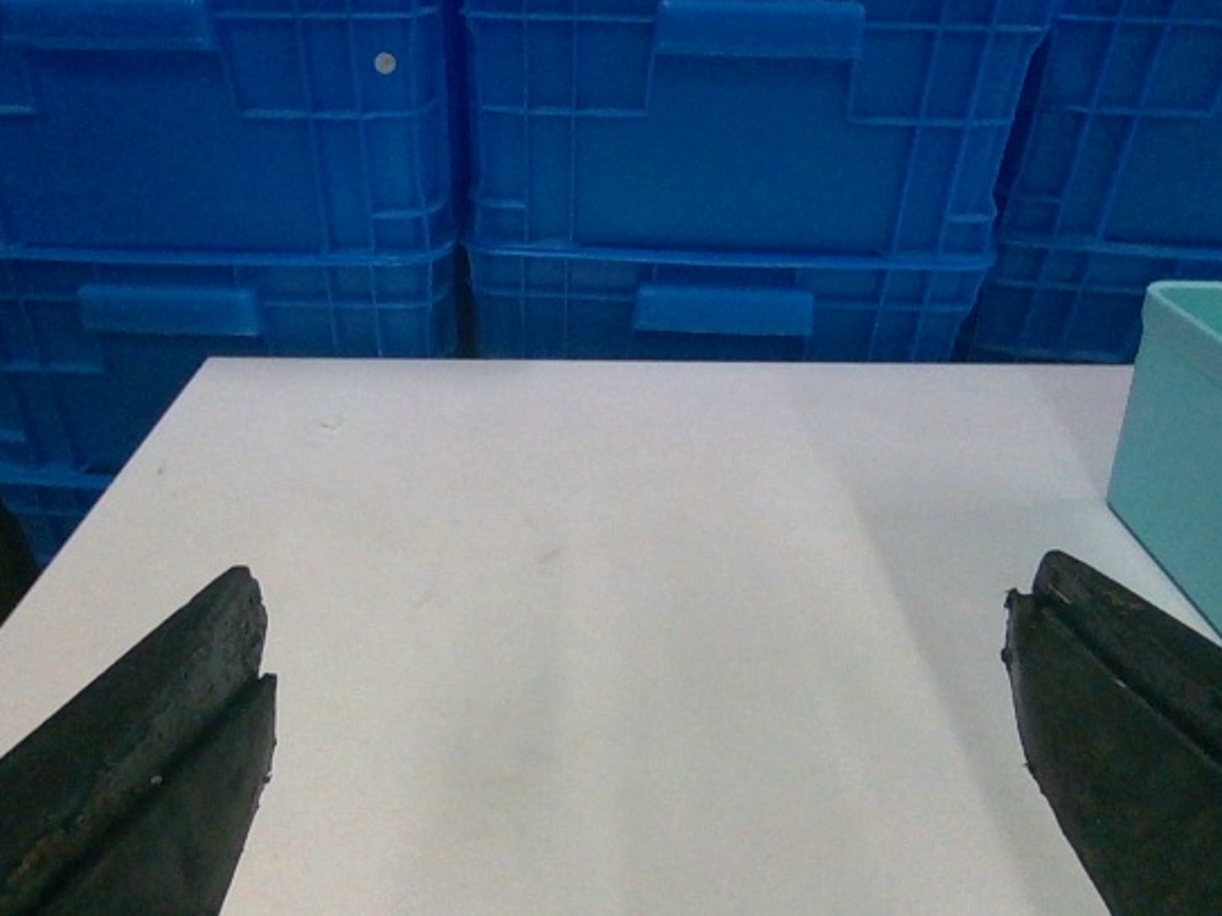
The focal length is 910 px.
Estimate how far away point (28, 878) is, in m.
0.06
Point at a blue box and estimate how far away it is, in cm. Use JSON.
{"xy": [804, 84], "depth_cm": 48.3}
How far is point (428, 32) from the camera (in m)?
0.47
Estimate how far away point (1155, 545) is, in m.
0.38
